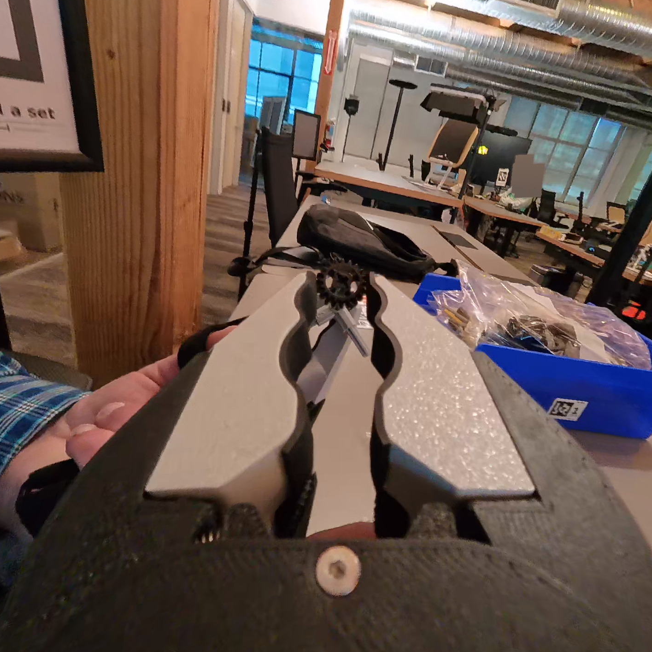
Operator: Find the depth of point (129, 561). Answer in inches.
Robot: 2.2 in
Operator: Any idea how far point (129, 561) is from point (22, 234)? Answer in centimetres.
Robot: 302.0 cm
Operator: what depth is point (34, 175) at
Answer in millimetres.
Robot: 2270 mm
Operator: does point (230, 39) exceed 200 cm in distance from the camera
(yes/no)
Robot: yes
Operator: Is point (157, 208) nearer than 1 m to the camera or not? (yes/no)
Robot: yes
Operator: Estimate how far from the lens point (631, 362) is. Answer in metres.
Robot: 0.439 m
